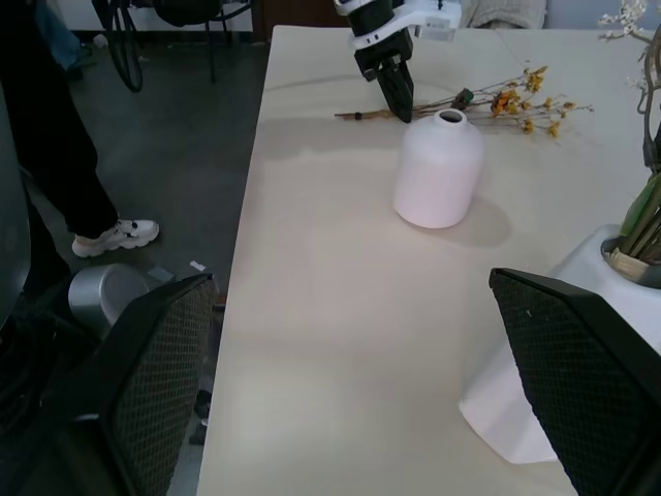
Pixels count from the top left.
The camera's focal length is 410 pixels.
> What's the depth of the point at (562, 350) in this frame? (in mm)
Estimated at 75 mm.
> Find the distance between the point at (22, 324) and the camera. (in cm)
I'd say 36.1 cm.
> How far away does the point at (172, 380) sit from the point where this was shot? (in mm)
The camera is 73 mm from the point at (172, 380).
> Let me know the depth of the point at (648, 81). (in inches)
Depth: 6.0 in.
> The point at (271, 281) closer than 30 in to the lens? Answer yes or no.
Yes
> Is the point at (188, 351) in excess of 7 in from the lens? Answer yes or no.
No
